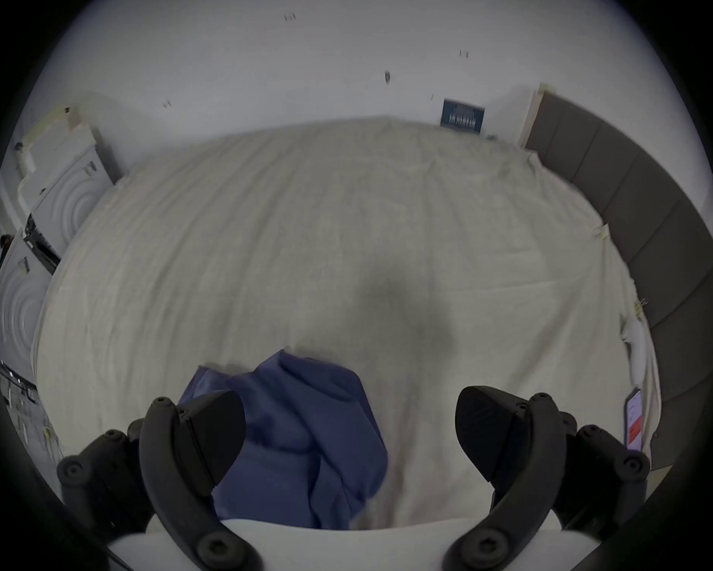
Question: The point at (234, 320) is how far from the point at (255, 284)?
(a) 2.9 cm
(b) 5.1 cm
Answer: b

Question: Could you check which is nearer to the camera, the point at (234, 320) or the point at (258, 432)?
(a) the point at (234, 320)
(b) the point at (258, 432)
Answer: b

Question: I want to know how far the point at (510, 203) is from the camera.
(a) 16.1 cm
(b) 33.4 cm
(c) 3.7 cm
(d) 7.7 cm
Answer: b

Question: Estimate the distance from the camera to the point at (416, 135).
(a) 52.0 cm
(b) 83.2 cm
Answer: a

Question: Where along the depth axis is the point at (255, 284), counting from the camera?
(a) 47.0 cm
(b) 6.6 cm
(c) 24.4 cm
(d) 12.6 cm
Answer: c

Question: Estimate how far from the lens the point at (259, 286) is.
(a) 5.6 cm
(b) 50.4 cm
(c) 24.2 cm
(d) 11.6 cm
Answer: c

